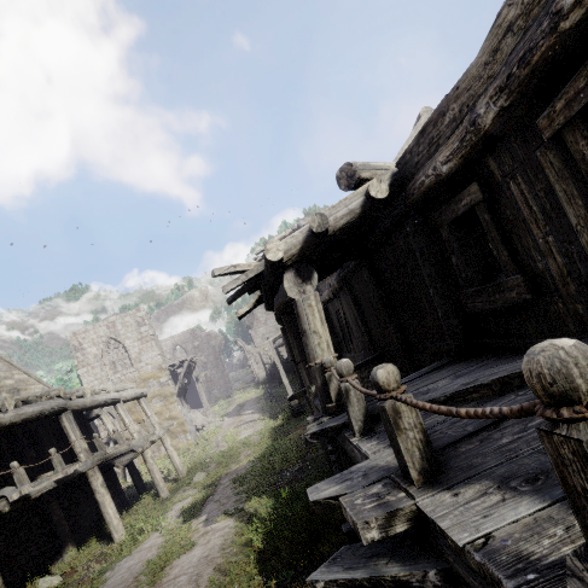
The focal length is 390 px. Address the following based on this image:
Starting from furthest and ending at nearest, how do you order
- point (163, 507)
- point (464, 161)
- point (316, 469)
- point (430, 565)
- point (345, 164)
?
point (163, 507) → point (316, 469) → point (345, 164) → point (464, 161) → point (430, 565)

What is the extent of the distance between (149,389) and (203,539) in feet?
71.1

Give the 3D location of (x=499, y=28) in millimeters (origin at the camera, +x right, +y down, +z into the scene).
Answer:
(1754, -2281, 3676)

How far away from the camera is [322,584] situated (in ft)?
7.75

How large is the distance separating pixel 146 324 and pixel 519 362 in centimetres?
2883

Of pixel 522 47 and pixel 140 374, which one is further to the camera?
pixel 140 374

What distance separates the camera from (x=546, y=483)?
75.3 inches

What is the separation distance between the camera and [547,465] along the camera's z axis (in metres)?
2.06

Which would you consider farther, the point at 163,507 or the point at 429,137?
the point at 163,507

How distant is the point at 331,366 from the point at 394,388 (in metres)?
3.09

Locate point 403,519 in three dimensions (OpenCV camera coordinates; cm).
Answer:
(63, 132, 221)

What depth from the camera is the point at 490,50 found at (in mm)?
3829

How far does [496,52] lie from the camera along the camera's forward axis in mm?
3774

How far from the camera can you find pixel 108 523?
11.6 meters

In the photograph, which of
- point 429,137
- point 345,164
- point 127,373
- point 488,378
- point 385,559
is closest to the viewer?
point 385,559

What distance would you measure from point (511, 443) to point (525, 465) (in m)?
0.33

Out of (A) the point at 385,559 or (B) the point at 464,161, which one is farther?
(B) the point at 464,161

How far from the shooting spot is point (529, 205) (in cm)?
401

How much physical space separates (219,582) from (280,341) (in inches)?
1900

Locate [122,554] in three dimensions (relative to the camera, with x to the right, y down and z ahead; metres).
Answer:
(-4.47, 6.79, 9.26)

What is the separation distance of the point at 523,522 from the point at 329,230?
15.9ft

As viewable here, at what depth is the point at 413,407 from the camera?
89.2 inches

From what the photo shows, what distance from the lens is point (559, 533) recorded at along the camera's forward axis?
1.55m
